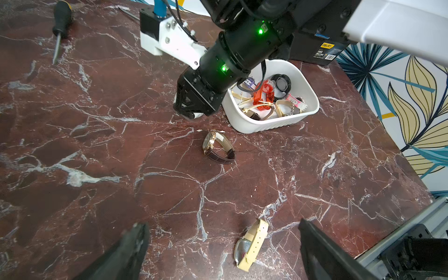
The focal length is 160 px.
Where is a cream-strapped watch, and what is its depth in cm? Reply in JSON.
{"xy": [248, 246], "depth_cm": 24.9}
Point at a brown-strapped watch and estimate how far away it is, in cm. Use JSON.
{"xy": [213, 135], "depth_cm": 28.7}
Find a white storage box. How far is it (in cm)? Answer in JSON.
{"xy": [243, 124], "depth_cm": 30.2}
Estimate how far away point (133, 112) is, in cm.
29.8
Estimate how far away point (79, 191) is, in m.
0.222
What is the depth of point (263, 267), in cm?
25.4
